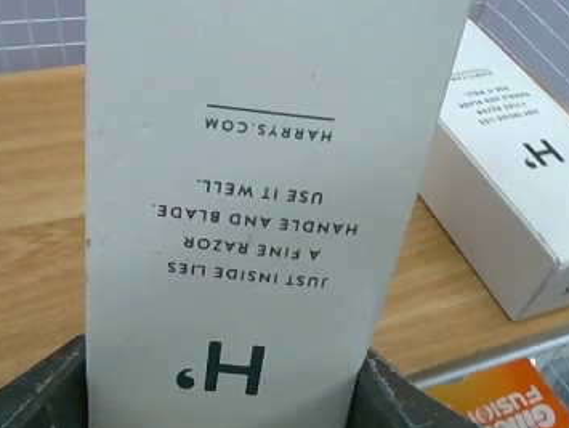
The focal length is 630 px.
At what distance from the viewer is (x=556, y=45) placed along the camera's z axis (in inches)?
12.66

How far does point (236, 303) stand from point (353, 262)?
2.2 centimetres

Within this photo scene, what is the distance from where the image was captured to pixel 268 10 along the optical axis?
0.092 meters

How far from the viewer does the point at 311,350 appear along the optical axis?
0.119 meters

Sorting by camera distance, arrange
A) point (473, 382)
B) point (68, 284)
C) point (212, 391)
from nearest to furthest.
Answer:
point (212, 391)
point (68, 284)
point (473, 382)

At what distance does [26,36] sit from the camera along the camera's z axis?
0.272 metres

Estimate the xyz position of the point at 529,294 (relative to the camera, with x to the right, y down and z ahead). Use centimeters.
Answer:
(8.1, 2.7, 20.8)

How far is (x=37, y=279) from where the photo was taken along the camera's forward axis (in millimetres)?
201

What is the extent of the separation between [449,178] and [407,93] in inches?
5.64

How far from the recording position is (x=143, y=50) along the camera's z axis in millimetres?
93

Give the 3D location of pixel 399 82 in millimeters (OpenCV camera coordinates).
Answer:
(18, -20, 98)

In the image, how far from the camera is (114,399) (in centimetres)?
12.1

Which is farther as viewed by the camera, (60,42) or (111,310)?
(60,42)

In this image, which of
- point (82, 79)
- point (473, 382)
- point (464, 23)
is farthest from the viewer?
point (473, 382)

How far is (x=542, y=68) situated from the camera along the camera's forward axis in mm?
333

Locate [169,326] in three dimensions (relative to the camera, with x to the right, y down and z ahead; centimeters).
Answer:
(-2.1, 2.1, 11.4)

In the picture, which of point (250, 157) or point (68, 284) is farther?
point (68, 284)

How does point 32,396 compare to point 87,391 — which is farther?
point 87,391

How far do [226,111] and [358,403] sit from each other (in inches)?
2.38

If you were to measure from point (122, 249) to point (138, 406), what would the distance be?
36mm

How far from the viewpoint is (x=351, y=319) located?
0.116 meters

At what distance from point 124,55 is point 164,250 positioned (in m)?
0.033

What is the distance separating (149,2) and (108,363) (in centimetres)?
6.6
